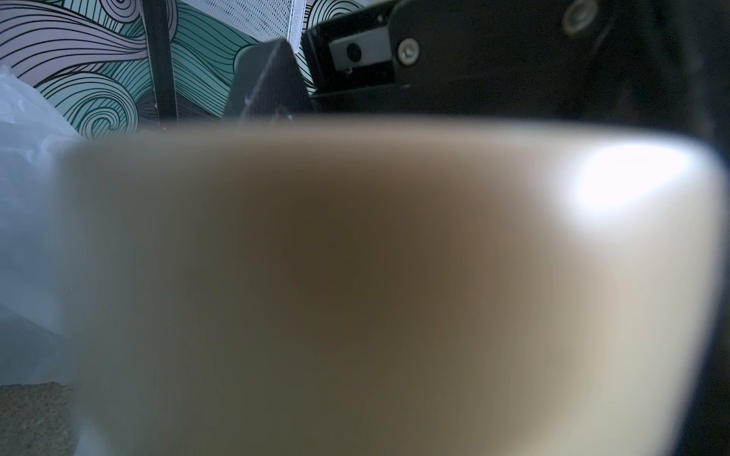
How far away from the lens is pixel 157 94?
62.3 cm

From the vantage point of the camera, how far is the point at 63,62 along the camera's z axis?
0.43 meters

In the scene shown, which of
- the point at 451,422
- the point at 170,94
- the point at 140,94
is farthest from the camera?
the point at 170,94

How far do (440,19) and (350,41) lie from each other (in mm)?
35

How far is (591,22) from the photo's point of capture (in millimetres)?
63

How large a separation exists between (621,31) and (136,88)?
31.61 inches

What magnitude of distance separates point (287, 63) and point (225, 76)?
2.181ft

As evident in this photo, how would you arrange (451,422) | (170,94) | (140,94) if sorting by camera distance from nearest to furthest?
(451,422), (140,94), (170,94)

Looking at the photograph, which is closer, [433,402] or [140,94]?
[433,402]

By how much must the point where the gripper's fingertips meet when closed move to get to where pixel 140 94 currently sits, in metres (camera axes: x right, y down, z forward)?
(-0.505, -0.349, 0.491)

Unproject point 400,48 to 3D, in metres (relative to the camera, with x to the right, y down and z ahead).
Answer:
(0.013, -0.058, 0.086)

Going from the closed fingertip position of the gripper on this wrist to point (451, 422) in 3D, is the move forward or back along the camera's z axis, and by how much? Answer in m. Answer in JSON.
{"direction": "back", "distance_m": 0.050}

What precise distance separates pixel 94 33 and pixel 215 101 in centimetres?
21.7

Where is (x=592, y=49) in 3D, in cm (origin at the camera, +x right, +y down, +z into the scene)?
(6.0, -4.4, 6.6)

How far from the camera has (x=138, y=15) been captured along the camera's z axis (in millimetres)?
520

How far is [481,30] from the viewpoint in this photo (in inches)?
2.91

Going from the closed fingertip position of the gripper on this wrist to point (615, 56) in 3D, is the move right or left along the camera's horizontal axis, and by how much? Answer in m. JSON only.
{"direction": "right", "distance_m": 0.063}

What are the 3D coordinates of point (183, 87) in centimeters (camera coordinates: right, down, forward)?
(-44.1, -34.0, 63.4)

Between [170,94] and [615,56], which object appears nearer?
[615,56]

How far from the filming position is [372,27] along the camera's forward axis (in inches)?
3.58

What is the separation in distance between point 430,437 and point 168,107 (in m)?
0.86

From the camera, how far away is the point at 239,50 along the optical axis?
0.57m

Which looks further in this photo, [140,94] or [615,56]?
[140,94]

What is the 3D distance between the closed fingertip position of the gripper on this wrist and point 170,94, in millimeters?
812

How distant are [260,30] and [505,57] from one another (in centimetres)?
55.9

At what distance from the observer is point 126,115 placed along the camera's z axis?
57.2 centimetres

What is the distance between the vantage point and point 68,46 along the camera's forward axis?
433 millimetres
